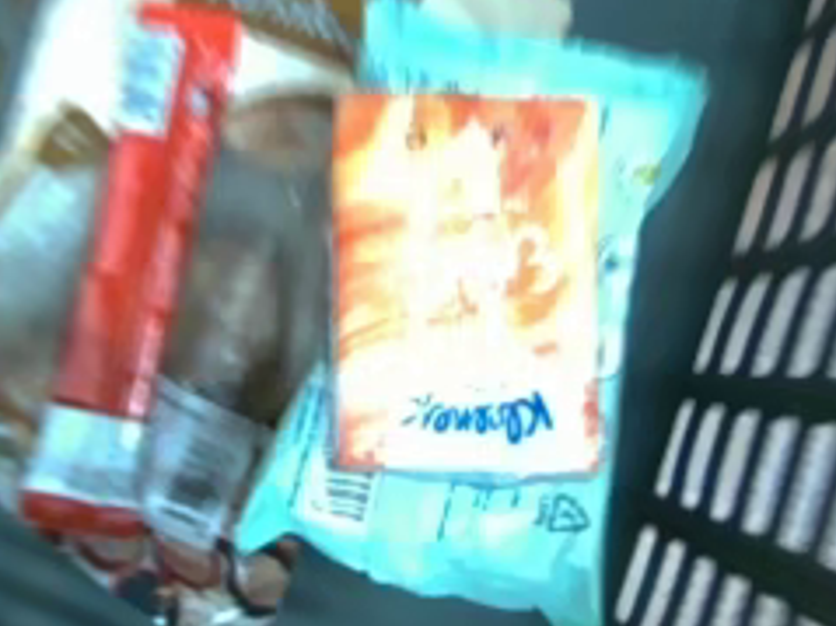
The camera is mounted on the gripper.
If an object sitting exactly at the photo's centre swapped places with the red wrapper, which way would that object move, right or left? left
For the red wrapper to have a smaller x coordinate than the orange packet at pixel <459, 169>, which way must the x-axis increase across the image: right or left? right
